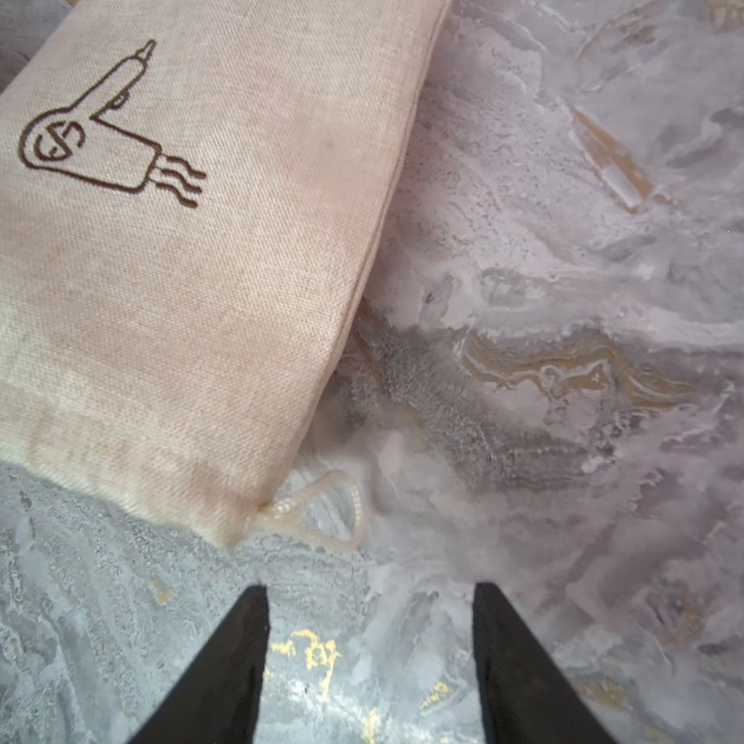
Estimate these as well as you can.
From what the wrist cam shows, up or down to be dead-on the beige pouch near column 94, row 311?
=> up
what is distance of the beige pouch near column 94, row 311 to the camera
I need it in cm. Number only.
=> 13.8
How far do the fingertips need to slide left or right to match up with the beige pouch near column 94, row 311 in cm? Number only. Count left as positive.
=> 8.9
